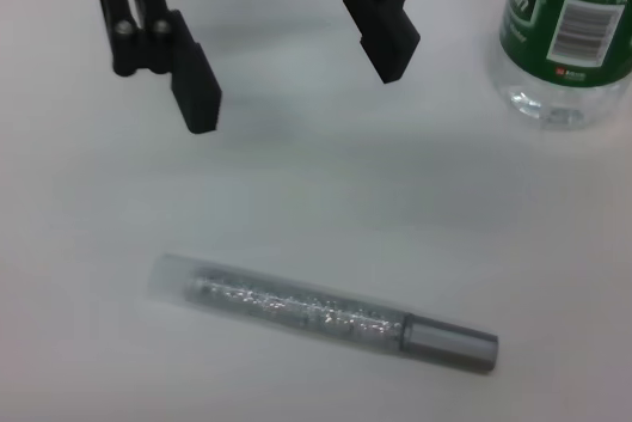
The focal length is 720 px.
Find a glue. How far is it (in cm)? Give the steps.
Location: (329, 312)
Endpoints: (155, 271), (498, 357)
Size in pixels = √((498 − 155)² + (357 − 271)²) = 354 px
Physical size ≈ 13.1 cm
Distance from the camera = focal length × physical size ÷ size in pixels = 720 × 13.1 ÷ 354 = 26.6 cm
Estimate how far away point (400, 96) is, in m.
0.34
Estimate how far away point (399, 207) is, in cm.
29.9
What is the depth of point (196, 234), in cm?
29.6
